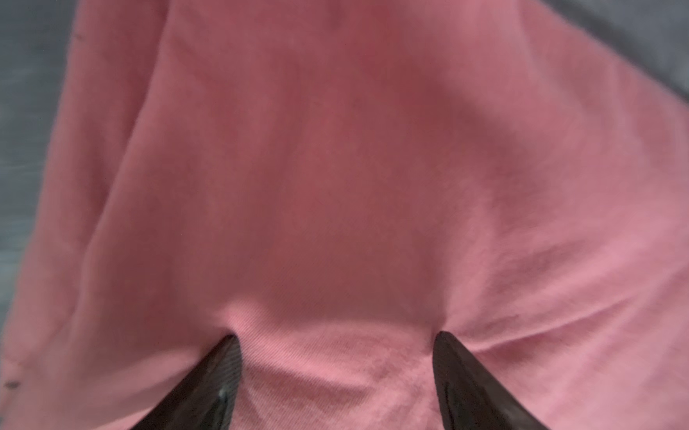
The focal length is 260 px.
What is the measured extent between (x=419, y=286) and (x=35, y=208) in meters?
0.122

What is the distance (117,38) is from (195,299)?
0.073 m

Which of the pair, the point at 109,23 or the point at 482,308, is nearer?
the point at 109,23

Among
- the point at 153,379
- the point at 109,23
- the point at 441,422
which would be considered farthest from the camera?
the point at 441,422

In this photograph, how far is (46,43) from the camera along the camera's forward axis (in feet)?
0.207

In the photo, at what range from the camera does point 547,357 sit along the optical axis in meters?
0.102

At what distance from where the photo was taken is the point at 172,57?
7.1 cm

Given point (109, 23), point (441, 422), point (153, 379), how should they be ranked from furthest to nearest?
point (441, 422)
point (153, 379)
point (109, 23)

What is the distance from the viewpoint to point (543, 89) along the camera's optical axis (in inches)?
3.02

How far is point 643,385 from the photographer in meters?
0.109

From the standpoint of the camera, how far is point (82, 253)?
8.0 centimetres

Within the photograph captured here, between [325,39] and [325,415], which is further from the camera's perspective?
[325,415]

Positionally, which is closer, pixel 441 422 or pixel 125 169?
pixel 125 169

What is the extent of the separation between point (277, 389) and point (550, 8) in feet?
0.471

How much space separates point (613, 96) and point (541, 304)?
0.067 meters

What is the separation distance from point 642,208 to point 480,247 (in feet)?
0.154

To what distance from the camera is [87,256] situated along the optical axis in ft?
0.258

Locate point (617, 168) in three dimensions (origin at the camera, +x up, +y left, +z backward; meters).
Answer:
(0.013, -0.082, -0.080)

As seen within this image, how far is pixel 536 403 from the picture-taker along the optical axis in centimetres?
10.7

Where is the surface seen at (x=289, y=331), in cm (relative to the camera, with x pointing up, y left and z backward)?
(-3.6, 1.8, -8.8)

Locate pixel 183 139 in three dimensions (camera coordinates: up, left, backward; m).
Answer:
(0.021, 0.048, -0.076)

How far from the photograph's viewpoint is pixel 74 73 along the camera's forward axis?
67 mm

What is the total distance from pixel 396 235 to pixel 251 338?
58 mm
